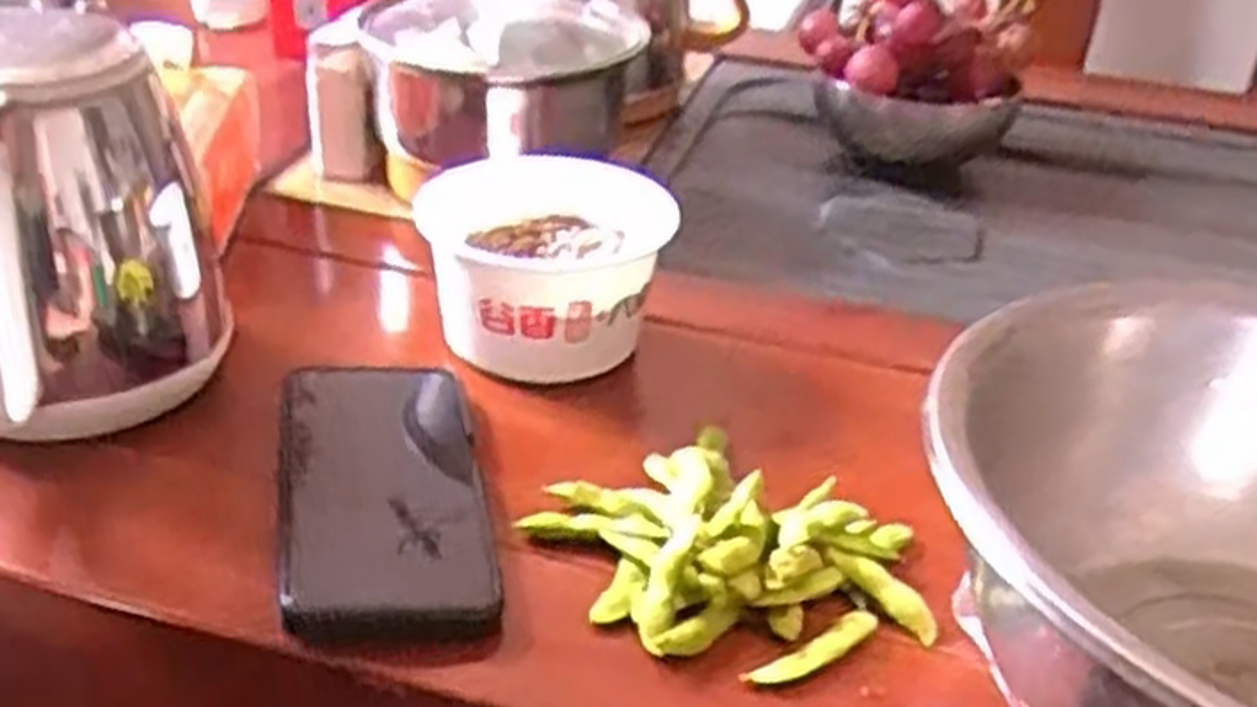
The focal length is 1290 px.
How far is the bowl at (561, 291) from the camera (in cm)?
60.9
